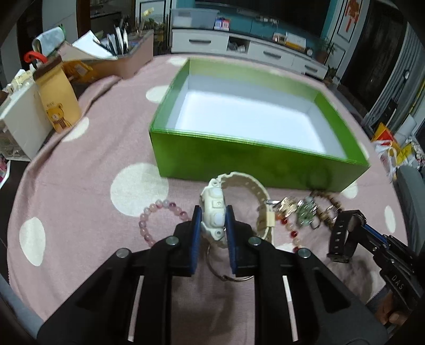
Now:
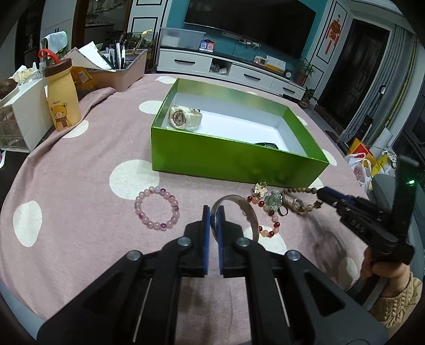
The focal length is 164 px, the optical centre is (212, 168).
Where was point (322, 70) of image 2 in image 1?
[344, 48]
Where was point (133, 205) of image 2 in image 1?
[138, 224]
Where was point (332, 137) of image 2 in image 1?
[357, 119]
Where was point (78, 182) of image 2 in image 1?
[78, 195]
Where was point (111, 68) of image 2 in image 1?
[112, 55]
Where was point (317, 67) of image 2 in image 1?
[338, 45]
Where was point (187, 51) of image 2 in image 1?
[201, 31]
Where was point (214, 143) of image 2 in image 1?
[235, 148]
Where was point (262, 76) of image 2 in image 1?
[282, 53]
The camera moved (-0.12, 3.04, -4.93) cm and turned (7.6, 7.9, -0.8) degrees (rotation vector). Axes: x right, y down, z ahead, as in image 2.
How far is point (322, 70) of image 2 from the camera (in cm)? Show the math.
In image 1: (344, 48)
Lens distortion: too large to triangulate
Depth ~ 189.5 cm
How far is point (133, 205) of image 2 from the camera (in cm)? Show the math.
In image 1: (138, 224)
Lens distortion: too large to triangulate
Depth ~ 17.8 cm
